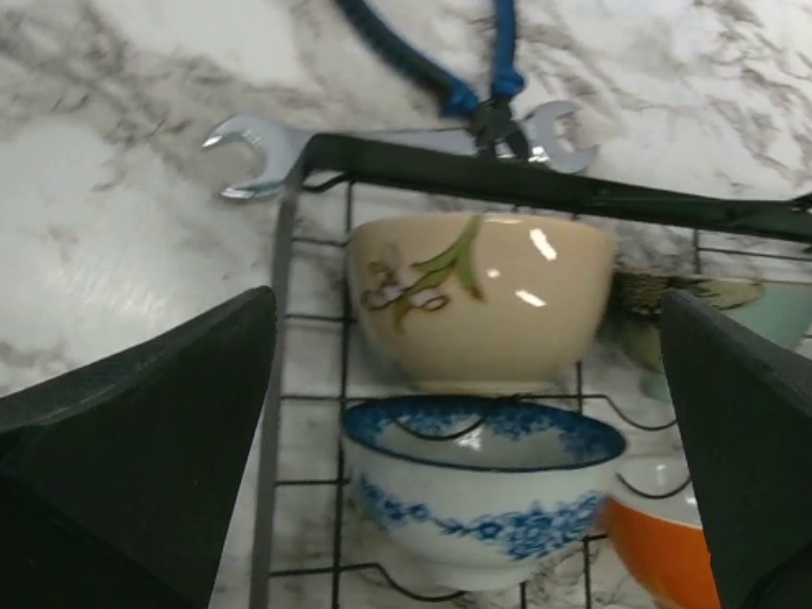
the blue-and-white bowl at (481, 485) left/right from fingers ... Right: 2 millimetres
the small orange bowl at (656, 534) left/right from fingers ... Right: 75 millimetres
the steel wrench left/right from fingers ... Left: 100 millimetres
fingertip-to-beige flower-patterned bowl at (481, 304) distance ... 82 millimetres
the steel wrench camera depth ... 319 millimetres
